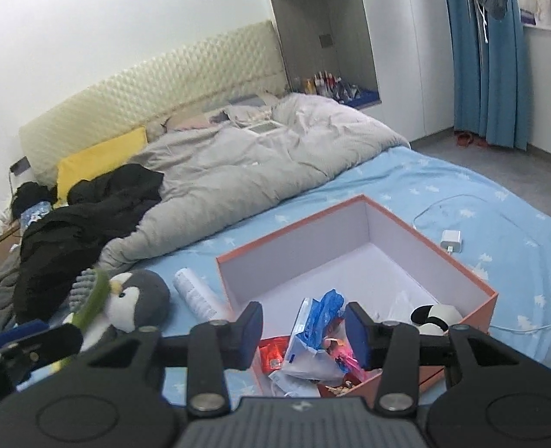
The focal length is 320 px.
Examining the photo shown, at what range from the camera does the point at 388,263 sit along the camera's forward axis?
1.912ft

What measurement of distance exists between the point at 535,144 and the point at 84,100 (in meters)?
3.06

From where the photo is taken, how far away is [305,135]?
1.12m

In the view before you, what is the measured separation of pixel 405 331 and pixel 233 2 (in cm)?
224.8

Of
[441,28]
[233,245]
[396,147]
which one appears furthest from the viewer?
[441,28]

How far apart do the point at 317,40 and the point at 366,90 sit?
51.8 cm

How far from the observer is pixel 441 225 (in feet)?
2.05

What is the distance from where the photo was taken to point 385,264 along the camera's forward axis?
0.58m

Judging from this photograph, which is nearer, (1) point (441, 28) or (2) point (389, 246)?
(2) point (389, 246)

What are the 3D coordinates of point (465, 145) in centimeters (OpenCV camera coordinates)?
(139.5, -59.3, 202.6)

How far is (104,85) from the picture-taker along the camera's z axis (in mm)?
1672

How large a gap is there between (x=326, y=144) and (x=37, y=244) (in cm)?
94.2

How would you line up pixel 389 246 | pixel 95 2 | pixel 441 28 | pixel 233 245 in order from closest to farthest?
1. pixel 389 246
2. pixel 233 245
3. pixel 95 2
4. pixel 441 28

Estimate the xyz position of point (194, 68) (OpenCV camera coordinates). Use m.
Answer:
(-0.526, -0.971, 1.808)

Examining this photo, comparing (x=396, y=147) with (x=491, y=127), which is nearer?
(x=396, y=147)

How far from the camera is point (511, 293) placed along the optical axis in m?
0.43

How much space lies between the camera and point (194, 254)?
0.79m

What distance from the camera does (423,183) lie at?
2.541 ft

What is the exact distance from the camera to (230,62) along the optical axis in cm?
185.9

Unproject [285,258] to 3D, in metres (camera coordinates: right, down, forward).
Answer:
(0.018, 0.064, 0.601)

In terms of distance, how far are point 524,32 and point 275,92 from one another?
5.835ft

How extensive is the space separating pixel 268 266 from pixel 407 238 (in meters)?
0.26

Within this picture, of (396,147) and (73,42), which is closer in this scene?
(396,147)
